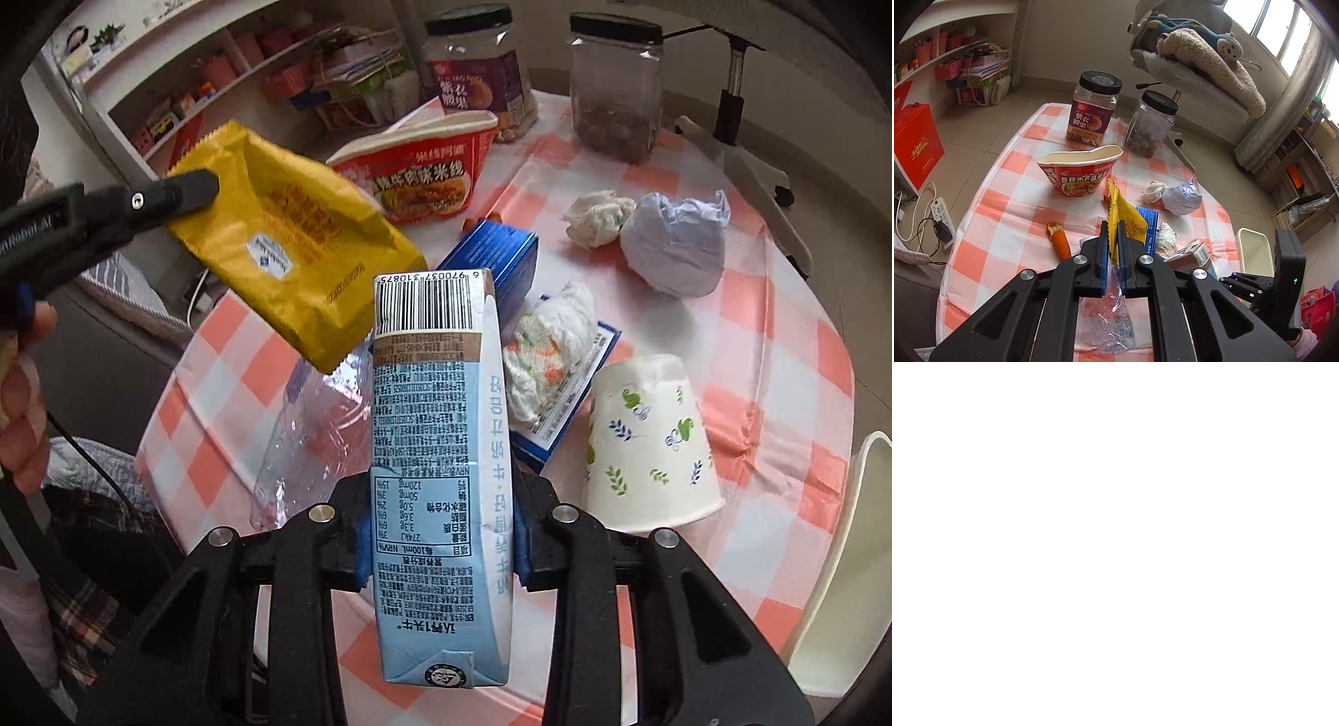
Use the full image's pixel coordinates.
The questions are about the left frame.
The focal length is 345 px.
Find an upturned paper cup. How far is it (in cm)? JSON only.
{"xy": [647, 441], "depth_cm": 12.8}
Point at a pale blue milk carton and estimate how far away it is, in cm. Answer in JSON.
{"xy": [440, 464], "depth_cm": 8.1}
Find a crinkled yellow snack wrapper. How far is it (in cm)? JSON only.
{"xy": [290, 246], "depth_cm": 13.8}
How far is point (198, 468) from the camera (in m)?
0.251
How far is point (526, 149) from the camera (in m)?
0.315
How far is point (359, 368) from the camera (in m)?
0.242
